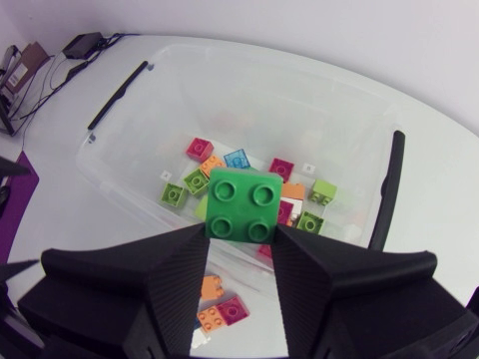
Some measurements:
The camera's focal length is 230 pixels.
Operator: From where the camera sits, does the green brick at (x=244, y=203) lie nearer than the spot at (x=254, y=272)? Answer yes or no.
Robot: Yes
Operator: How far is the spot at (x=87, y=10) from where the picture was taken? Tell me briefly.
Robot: Depth: 57.6 centimetres.
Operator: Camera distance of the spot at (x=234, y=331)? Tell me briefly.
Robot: Looks like 26.2 centimetres.
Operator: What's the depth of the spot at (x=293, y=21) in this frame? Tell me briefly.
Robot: I'd say 38.7 centimetres.
